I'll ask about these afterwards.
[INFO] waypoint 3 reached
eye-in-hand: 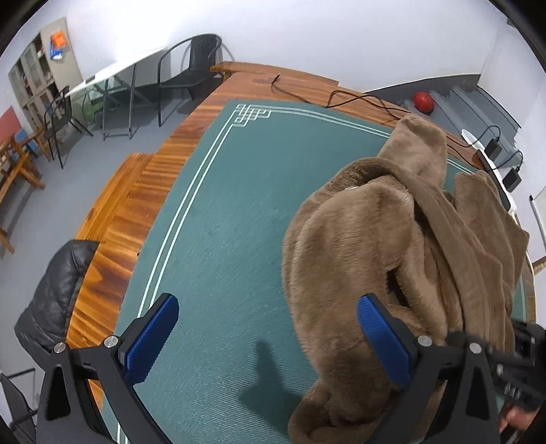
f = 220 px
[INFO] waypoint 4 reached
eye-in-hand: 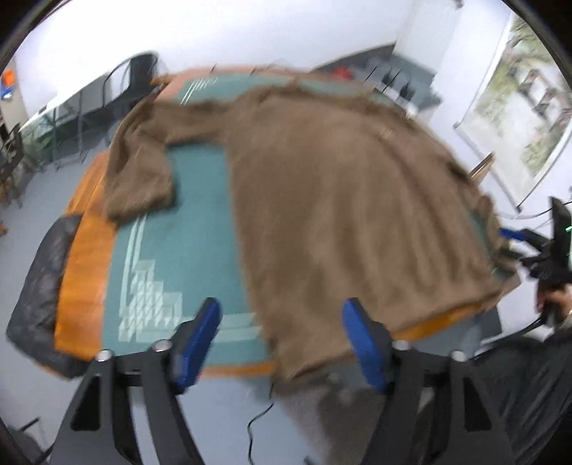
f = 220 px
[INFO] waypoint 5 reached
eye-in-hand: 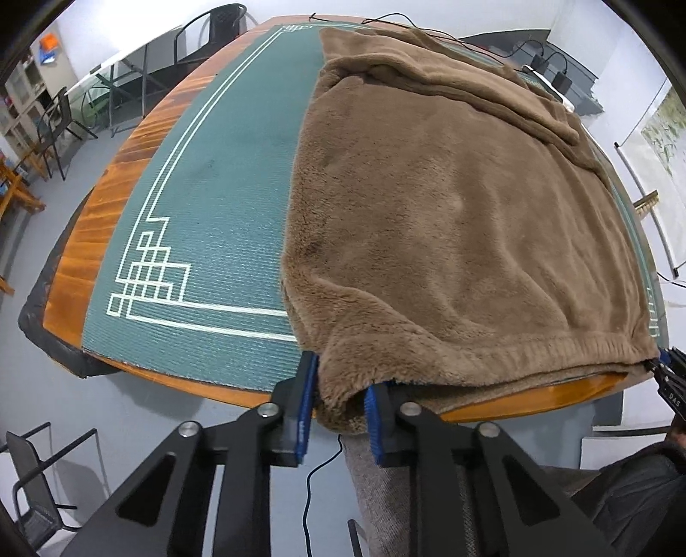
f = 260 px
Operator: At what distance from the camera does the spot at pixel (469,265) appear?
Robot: 15.6 centimetres
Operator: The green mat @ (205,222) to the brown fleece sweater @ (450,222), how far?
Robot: 17.7 centimetres
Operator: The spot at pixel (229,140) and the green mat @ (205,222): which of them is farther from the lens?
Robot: the spot at pixel (229,140)
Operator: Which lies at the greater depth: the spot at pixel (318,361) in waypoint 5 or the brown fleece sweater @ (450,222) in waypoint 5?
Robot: the brown fleece sweater @ (450,222) in waypoint 5
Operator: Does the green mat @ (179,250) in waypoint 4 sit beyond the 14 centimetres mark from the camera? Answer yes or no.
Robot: yes
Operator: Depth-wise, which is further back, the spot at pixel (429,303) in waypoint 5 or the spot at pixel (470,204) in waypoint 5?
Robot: the spot at pixel (470,204) in waypoint 5
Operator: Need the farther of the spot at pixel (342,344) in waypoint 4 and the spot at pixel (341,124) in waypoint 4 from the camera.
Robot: the spot at pixel (341,124) in waypoint 4
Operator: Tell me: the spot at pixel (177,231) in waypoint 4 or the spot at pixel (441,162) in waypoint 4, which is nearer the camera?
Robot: the spot at pixel (177,231) in waypoint 4
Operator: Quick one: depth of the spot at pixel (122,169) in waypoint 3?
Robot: 73.8 centimetres
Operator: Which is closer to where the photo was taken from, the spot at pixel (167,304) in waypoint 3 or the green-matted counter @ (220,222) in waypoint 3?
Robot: the spot at pixel (167,304) in waypoint 3
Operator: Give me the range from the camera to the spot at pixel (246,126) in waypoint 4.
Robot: 34.4 centimetres
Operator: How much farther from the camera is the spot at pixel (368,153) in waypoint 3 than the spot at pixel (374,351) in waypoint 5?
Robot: 24.9 centimetres
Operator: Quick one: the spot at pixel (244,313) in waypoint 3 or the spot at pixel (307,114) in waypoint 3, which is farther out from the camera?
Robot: the spot at pixel (307,114) in waypoint 3
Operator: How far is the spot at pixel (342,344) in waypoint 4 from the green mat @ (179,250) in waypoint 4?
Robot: 20.3 centimetres
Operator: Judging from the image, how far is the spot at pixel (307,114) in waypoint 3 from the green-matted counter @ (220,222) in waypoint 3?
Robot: 29.9 centimetres
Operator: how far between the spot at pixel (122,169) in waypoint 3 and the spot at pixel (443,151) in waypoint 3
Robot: 109.5 centimetres
